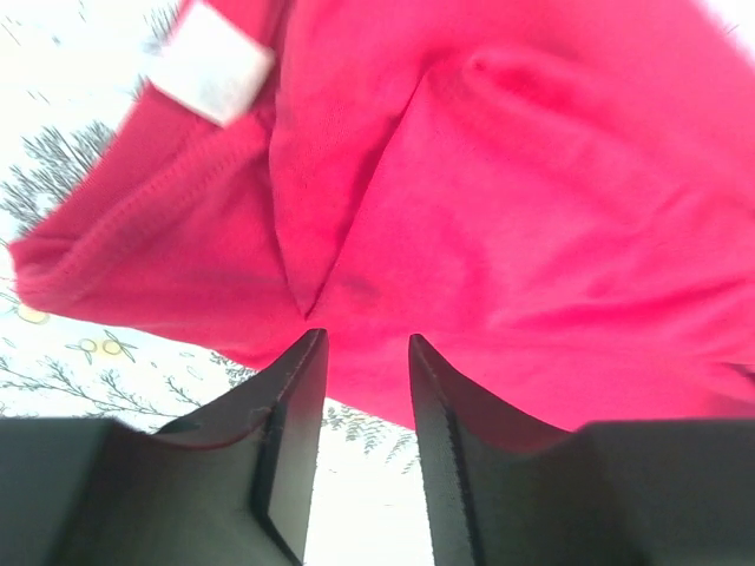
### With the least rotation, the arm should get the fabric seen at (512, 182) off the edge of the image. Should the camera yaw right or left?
left

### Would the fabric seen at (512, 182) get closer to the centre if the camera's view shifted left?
no

